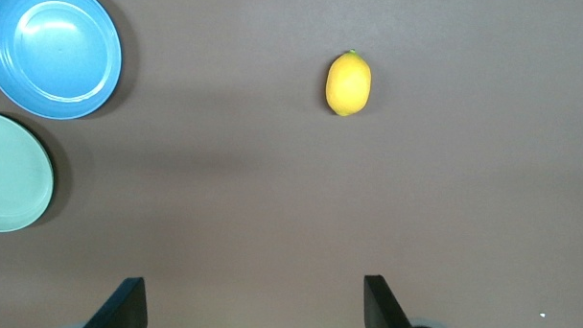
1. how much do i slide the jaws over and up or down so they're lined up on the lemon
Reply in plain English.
0.11 m right and 0.11 m up to line up with the lemon.
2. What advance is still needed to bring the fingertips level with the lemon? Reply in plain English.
Around 0.35 m to go.
